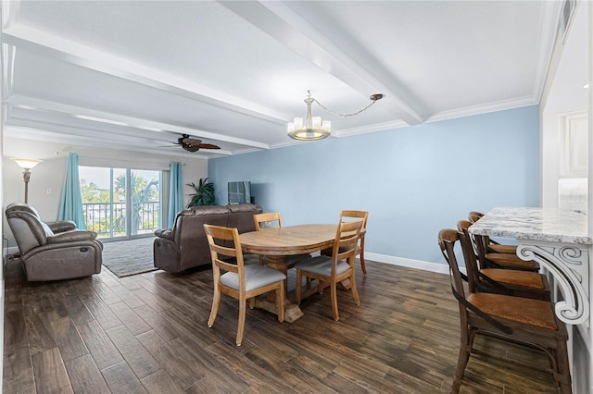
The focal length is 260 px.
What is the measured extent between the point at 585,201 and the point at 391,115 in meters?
2.31

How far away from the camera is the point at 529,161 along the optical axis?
3195mm

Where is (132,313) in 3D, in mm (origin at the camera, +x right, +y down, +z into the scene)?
(-1618, 1144, 2553)

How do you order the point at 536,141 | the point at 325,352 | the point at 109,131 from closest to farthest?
the point at 325,352 → the point at 536,141 → the point at 109,131

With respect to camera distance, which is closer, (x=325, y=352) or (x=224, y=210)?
(x=325, y=352)

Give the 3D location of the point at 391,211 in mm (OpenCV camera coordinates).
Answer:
(1567, 237, 4281)

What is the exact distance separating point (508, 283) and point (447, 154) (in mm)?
2584

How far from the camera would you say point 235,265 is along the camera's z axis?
6.97 ft

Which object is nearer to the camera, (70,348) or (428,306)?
(70,348)

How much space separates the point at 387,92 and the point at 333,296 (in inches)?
84.8

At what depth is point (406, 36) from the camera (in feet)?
6.40

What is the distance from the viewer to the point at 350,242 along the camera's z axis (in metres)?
2.57

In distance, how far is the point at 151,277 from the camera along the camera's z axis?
3.59m

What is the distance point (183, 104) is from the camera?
345cm

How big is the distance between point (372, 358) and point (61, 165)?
22.7 feet

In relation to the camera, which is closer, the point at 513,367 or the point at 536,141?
the point at 513,367

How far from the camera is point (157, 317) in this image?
8.08ft

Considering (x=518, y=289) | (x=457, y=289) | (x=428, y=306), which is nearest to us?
(x=457, y=289)

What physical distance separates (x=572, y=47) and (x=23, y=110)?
6.00 metres

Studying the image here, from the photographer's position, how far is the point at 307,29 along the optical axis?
1775 millimetres

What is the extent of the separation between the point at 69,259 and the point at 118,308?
1422 mm

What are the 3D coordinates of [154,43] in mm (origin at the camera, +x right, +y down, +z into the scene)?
(-1124, -1212, 2051)

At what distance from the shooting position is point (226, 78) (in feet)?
8.70
